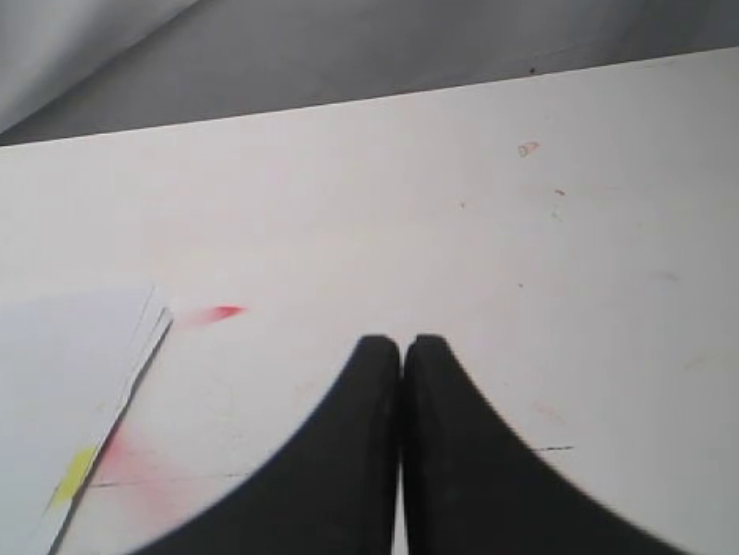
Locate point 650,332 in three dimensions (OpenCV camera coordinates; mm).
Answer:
(139, 27, 385)

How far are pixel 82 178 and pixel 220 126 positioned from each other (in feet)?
0.407

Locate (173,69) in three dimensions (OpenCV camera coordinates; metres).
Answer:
(-0.248, -0.263, 0.973)

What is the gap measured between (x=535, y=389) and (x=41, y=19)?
81.5 cm

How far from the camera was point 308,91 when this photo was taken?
989 millimetres

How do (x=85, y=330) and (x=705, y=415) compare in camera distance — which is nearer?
(x=705, y=415)

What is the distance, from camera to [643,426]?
1.113 feet

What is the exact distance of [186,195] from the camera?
591 millimetres

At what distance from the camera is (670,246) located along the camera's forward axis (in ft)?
1.431

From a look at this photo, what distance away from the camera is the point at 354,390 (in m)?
0.098

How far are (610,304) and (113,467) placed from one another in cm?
25.8

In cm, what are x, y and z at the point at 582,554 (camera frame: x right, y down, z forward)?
(1.6, 2.1, 6.2)

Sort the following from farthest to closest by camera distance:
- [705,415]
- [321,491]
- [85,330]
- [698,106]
[698,106] > [85,330] > [705,415] > [321,491]

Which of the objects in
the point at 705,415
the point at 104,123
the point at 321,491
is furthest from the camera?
the point at 104,123

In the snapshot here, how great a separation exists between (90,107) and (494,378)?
805 mm

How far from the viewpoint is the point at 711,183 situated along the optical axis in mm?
480

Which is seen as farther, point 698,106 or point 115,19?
point 115,19

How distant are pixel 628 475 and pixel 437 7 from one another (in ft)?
2.361

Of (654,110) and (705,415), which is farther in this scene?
(654,110)

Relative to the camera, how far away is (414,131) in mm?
612

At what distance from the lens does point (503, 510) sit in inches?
2.78

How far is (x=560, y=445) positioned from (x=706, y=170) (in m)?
0.247

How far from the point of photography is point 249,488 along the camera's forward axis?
0.249ft
